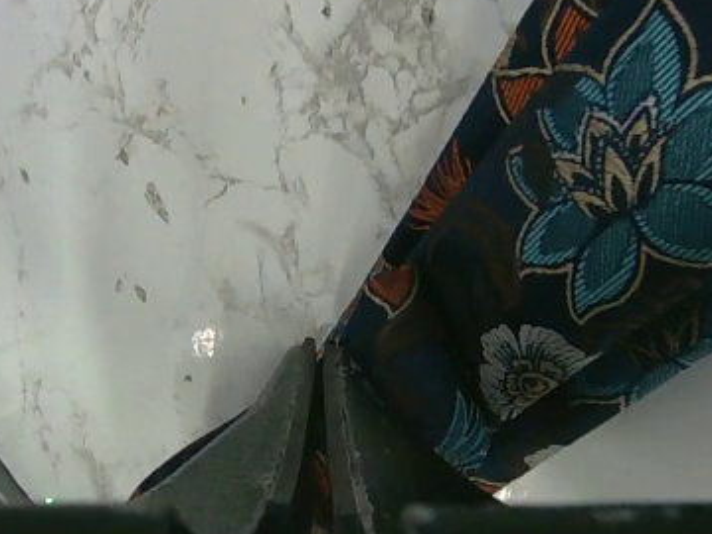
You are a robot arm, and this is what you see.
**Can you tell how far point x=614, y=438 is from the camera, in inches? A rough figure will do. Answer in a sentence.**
From the viewpoint of this photo, point x=614, y=438 is 5 in away.

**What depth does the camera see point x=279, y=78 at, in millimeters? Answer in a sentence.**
Point x=279, y=78 appears at a camera distance of 151 mm.

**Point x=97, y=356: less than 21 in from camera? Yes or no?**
yes

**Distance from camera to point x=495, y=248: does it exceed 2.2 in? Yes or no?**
yes

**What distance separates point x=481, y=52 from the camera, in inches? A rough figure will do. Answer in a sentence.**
The distance from the camera to point x=481, y=52 is 5 in.

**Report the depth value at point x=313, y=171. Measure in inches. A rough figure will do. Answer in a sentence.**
The z-distance from the camera to point x=313, y=171 is 6 in.

